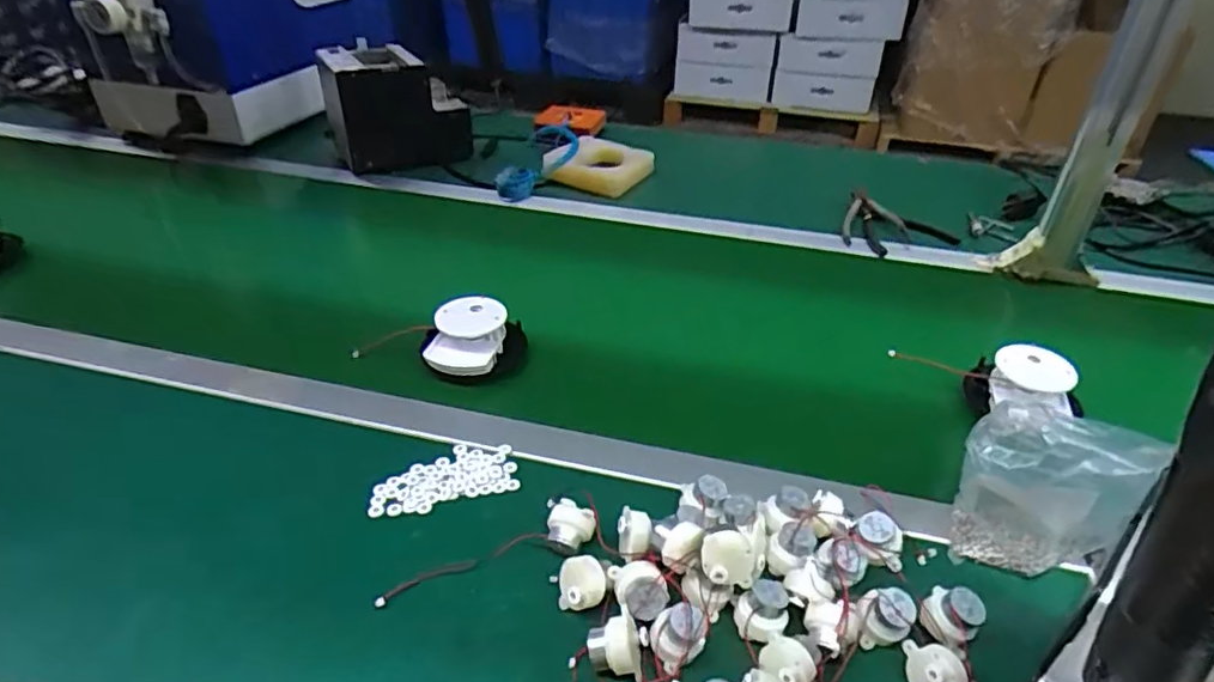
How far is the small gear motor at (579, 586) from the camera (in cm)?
44.8
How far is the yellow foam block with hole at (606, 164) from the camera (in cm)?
104.6
